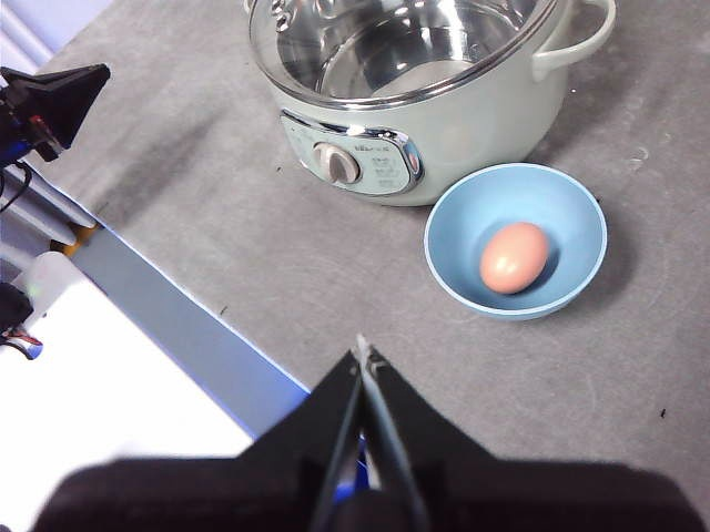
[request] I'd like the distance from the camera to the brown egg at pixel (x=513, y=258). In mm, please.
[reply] I'd estimate 355 millimeters.
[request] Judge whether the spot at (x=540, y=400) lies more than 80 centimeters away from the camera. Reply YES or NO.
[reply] NO
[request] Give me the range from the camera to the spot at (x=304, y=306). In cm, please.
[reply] Looks like 43.1 centimeters.
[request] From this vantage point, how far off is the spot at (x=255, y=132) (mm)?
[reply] Estimated at 550 millimeters.
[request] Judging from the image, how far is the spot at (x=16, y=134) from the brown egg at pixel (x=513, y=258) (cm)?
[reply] I get 40.3 centimeters.
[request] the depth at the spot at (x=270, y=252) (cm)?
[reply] The spot at (x=270, y=252) sits about 46.8 centimeters away.
